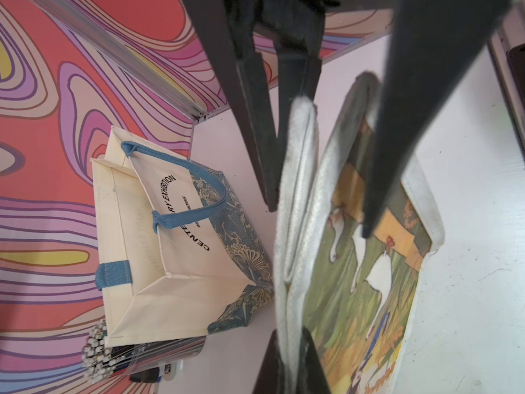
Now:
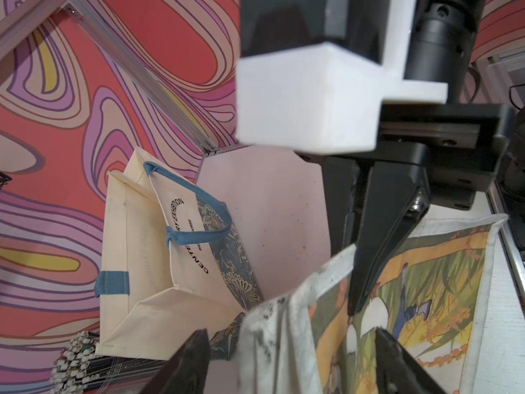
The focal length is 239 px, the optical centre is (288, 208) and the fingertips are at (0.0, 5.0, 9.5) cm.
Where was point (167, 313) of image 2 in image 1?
[170, 297]
